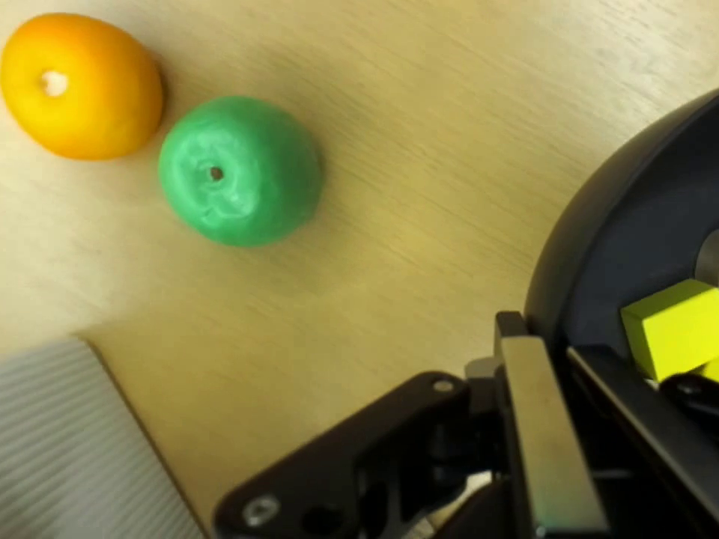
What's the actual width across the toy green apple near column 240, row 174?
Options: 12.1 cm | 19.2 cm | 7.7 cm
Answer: 7.7 cm
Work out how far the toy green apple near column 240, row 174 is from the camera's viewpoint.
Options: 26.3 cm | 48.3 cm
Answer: 26.3 cm
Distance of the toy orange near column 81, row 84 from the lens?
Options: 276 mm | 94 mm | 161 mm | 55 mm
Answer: 276 mm
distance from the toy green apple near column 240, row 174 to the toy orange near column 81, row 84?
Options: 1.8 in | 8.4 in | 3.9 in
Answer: 3.9 in
